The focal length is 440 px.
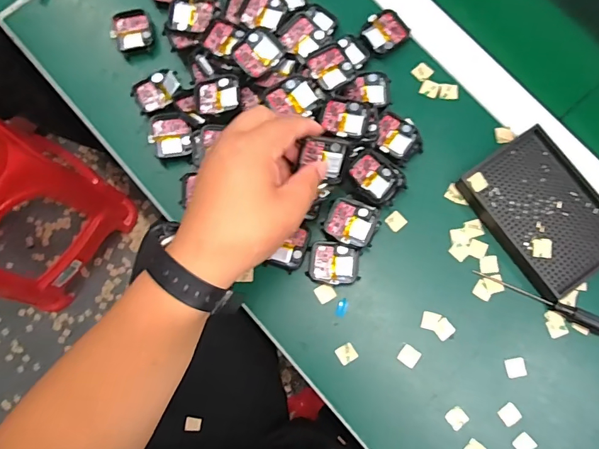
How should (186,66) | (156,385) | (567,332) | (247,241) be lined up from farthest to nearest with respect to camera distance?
(186,66)
(567,332)
(156,385)
(247,241)

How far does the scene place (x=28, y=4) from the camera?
489mm

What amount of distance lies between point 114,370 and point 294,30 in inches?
12.94

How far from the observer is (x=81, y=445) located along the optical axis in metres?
0.299

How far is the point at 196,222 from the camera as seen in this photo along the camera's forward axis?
1.008ft

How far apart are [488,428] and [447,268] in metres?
0.143

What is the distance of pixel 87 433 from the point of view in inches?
11.78

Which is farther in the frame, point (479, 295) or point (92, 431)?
point (479, 295)

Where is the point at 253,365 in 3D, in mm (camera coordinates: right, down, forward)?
(-51, 162, 488)

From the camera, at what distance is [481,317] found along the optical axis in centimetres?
37.3

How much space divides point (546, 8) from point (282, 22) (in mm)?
311

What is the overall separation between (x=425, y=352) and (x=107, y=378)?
9.92 inches

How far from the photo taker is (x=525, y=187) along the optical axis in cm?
38.6

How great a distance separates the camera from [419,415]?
14.04 inches

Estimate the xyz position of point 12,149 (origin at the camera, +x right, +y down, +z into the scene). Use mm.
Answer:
(-508, -129, 835)

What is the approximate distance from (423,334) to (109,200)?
2.845 ft

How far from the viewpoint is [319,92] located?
396mm

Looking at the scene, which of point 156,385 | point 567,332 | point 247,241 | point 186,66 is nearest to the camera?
point 247,241

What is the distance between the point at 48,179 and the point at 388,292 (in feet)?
2.585

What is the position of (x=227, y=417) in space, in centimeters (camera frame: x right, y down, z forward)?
(-8.0, 21.8, 47.9)

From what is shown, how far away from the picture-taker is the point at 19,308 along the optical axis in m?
1.143

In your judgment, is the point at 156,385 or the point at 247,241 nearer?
the point at 247,241

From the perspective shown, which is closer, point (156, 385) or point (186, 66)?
point (156, 385)
